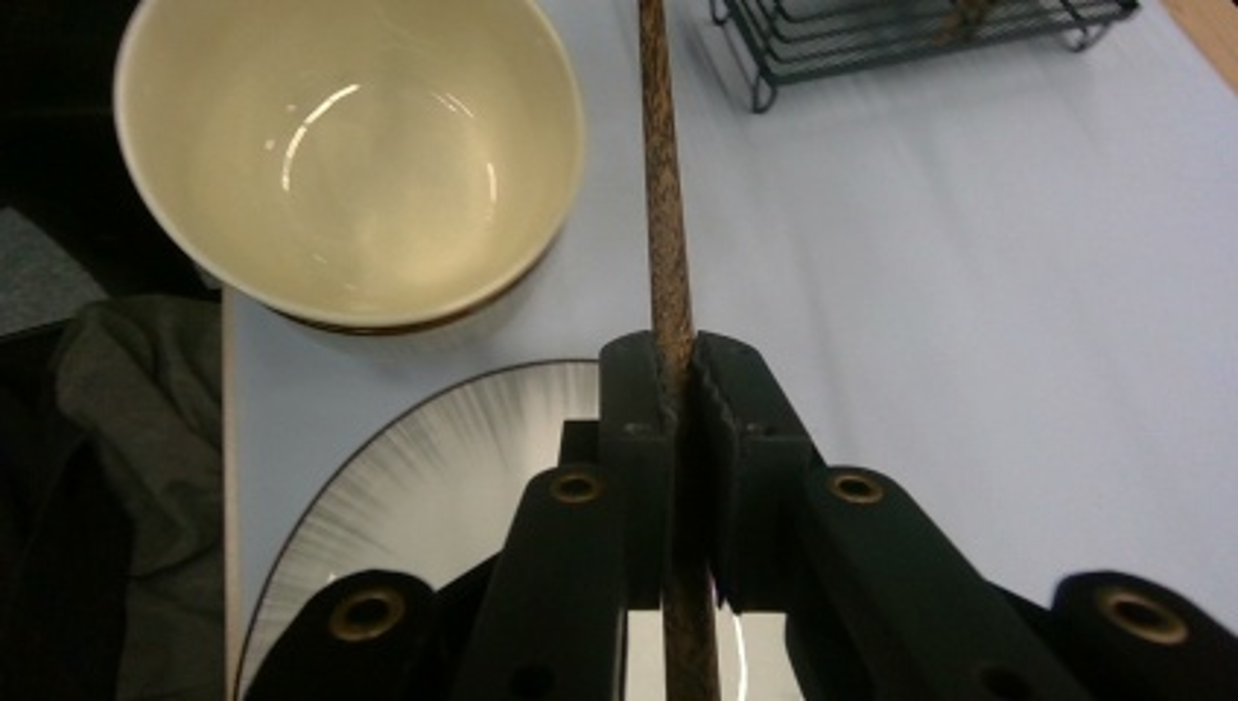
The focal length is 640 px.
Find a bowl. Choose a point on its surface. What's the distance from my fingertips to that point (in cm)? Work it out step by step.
Where the fingertips would meet: pixel (667, 386), depth ~ 11.2 cm
Bowl: pixel (354, 132), depth ~ 22.5 cm
Forward = object depth - fingertip depth = 22.5 - 11.2 = 11.3 cm
Right of the fingertips ~ -10.2 cm
Down from the fingertips ~ -8.3 cm
Total distance = sqrt(forward**2 + right**2 + down**2) = sqrt(11.3**2 + (-10.2)**2 + (-8.3)**2) = 17.3 cm
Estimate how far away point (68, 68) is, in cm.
30.0
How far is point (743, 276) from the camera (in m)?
0.272
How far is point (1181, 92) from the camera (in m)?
0.334
